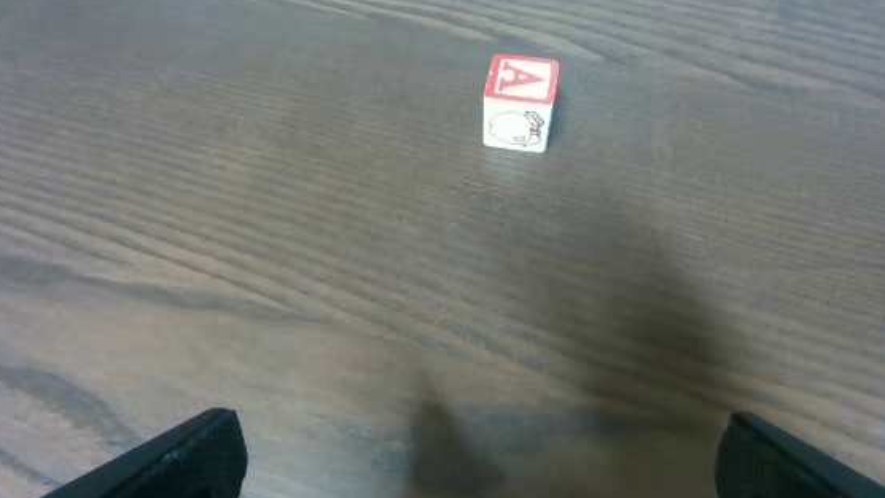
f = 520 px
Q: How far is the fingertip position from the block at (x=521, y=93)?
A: 6.6 inches
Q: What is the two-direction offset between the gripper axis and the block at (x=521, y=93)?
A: 0.8 inches right; 1.5 inches up
